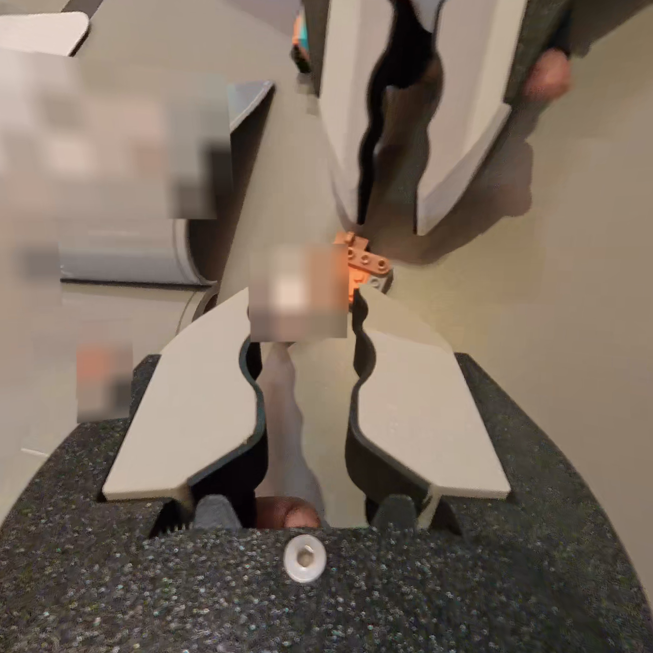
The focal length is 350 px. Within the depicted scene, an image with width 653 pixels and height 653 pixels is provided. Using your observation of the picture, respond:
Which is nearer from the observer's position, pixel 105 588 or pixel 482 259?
pixel 105 588

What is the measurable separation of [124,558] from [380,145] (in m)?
0.213

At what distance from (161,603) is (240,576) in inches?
0.40

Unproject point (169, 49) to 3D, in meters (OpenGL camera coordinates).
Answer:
(-0.126, 0.222, -0.271)

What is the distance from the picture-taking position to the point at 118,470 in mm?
64

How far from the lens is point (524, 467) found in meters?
0.069

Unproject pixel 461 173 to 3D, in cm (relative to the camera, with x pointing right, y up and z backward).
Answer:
(5.3, 6.0, -14.0)

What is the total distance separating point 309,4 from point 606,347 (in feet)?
0.595

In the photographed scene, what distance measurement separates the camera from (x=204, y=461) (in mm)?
66

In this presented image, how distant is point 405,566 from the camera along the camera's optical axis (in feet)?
0.166

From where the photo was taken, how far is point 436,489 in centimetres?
6.4

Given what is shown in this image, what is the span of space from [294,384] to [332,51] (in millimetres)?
141

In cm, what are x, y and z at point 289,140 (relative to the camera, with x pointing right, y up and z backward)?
(-2.3, 11.6, -21.6)

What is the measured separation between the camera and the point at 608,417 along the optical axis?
0.140m

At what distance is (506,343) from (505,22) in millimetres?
114

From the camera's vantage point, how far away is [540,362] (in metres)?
0.150

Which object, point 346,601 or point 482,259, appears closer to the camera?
point 346,601

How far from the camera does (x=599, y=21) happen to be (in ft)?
0.663

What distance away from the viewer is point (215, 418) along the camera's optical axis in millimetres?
75

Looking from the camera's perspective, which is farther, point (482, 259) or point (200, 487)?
point (482, 259)
